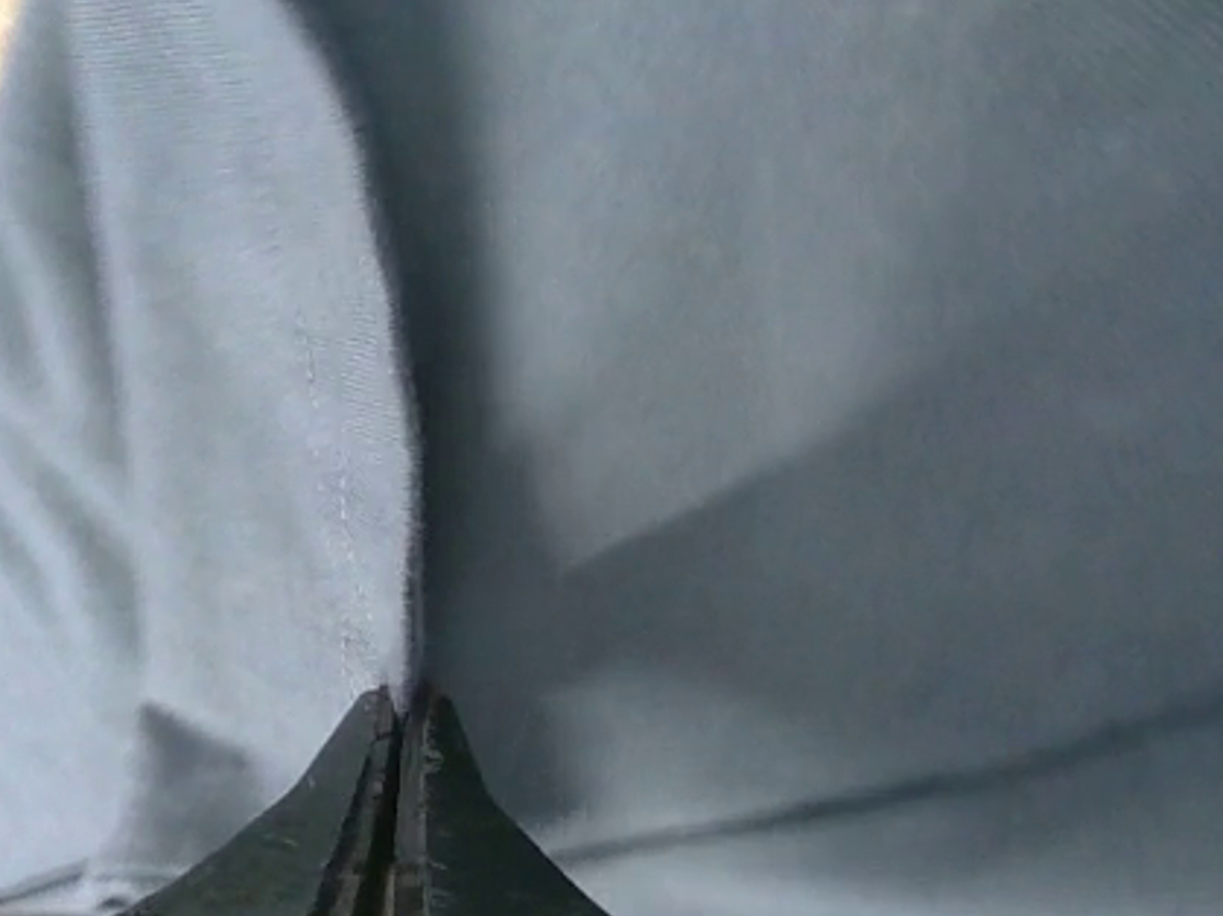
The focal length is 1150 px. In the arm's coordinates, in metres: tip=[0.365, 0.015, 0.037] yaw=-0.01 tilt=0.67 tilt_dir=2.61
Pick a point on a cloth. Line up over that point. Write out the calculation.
Cloth: pixel (821, 284)
Spot straight below the gripper: (454, 677)
Gap right in the picture ≈ 0.039 m
Gap up in the picture ≈ 0.061 m
Picture right, in the arm's axes = (cos(yaw), sin(yaw)) = (cos(-0.01), sin(-0.01)) = (1.000, -0.010)
Picture up, in the arm's axes = (-sin(yaw), cos(yaw)) = (0.010, 1.000)
Move = gap right · picture right + gap up · picture up = 0.039 · (1.000, -0.010) + 0.061 · (0.010, 1.000) = (0.040, 0.061) m
Goal = tip + move = (0.365, 0.015) + (0.040, 0.061) = (0.405, 0.076) m
Distance to move = √(0.040² + 0.061²) = 0.073 m
Lined up already (within 0.02 m)? 0.073 ≥ 0.02, so no
